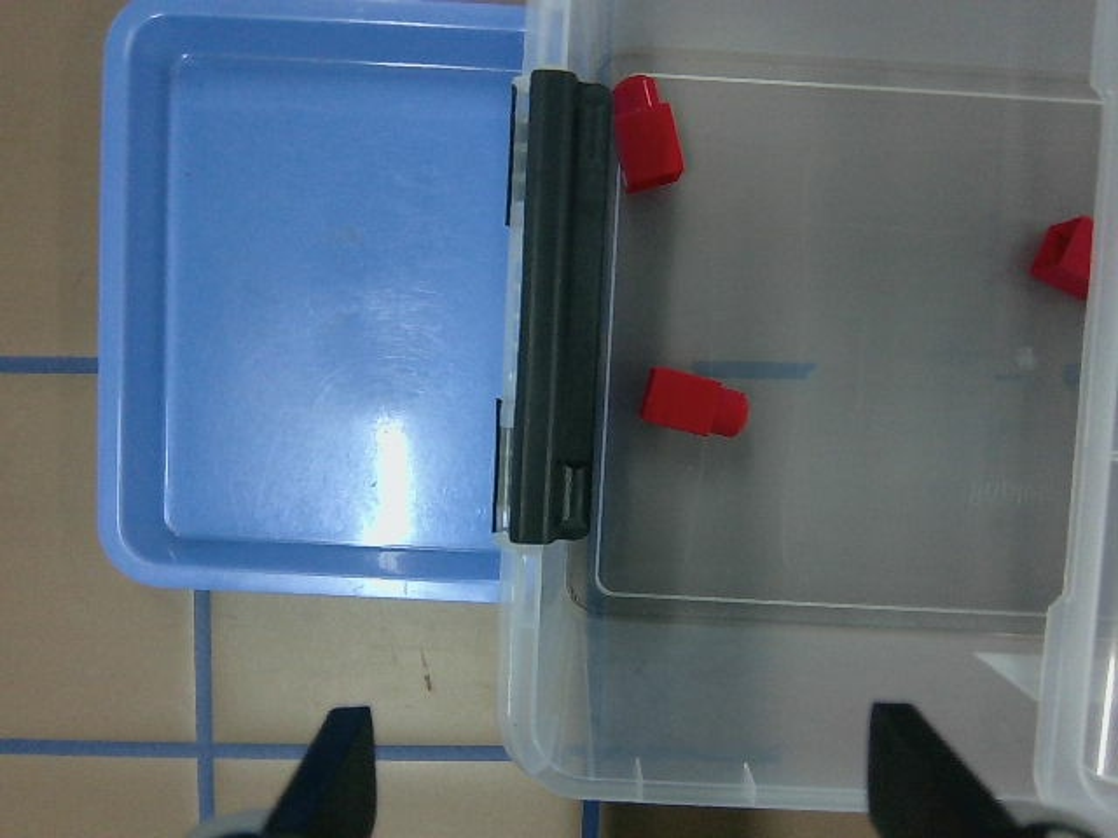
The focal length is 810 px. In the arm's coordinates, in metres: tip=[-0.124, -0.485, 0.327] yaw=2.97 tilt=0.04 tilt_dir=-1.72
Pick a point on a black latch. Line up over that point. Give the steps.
Black latch: at (556, 299)
Spot straight below the gripper: (585, 481)
Offset right in the image ≈ -0.014 m
Offset up in the image ≈ 0.095 m
Image right, in the arm's axes = (cos(yaw), sin(yaw)) = (cos(2.97), sin(2.97)) = (-0.985, 0.171)
Image up, in the arm's axes = (-sin(yaw), cos(yaw)) = (-0.171, -0.985)
Move = offset right · image right + offset up · image up = -0.014 · (-0.985, 0.171) + 0.095 · (-0.171, -0.985) = (-0.002, -0.096) m
Goal = tip + move = (-0.124, -0.485) + (-0.002, -0.096) = (-0.126, -0.581) m
Distance to move = √((-0.002)² + (-0.096)²) = 0.096 m
Lined up before the move (within 0.02 m)? 0.096 ≥ 0.02, so no
